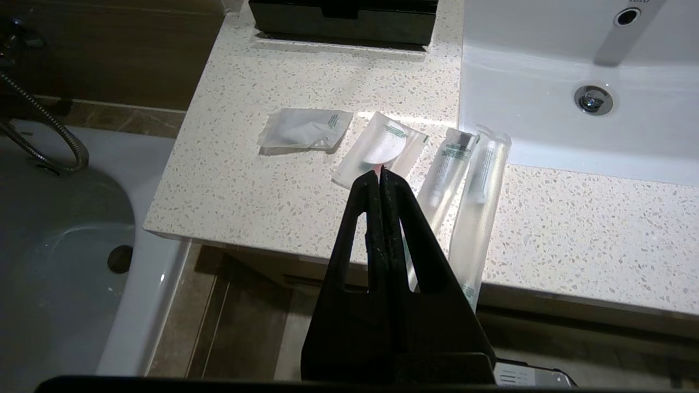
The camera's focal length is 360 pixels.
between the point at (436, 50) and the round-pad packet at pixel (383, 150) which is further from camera The point at (436, 50)
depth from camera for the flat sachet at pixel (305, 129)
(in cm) 38.0 cm
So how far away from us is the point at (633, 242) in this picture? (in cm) 33.8 cm
